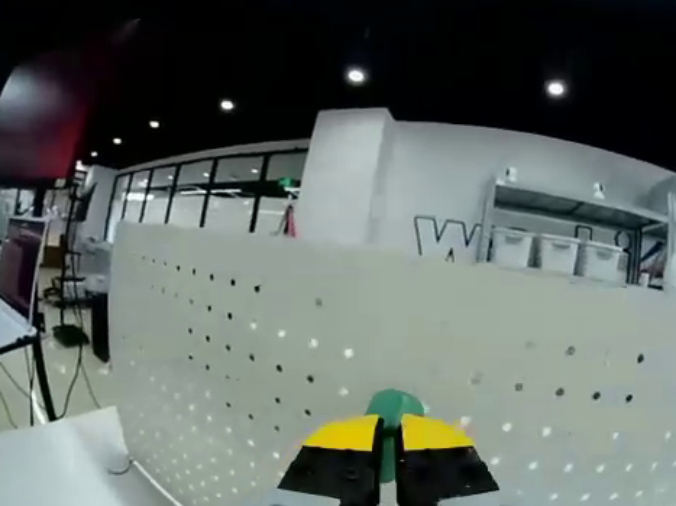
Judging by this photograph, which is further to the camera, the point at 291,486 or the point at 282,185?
the point at 282,185

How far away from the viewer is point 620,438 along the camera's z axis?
0.099 meters

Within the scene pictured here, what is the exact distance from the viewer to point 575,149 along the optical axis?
6.873 ft

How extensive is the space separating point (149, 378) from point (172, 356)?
7.1 cm

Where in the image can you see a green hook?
[393,411]

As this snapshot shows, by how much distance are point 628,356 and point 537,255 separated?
6.605 ft

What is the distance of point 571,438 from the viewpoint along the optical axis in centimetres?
11.6

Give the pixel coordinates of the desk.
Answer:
(36, 495)

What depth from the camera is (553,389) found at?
4.97 inches

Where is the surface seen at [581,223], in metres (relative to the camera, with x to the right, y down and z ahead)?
(2.048, -0.298, 2.004)

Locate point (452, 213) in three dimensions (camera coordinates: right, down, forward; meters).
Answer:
(0.965, -0.351, 2.469)

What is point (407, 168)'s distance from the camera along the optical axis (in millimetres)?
2676

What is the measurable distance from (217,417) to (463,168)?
2708 millimetres

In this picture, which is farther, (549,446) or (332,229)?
(332,229)

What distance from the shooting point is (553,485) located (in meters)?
0.114

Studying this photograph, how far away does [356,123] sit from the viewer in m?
2.671

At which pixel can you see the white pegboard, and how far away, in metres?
(501, 365), 0.142 metres

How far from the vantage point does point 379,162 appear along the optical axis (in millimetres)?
2589

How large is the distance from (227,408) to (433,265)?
0.202 meters

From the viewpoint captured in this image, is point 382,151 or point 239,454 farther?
point 382,151
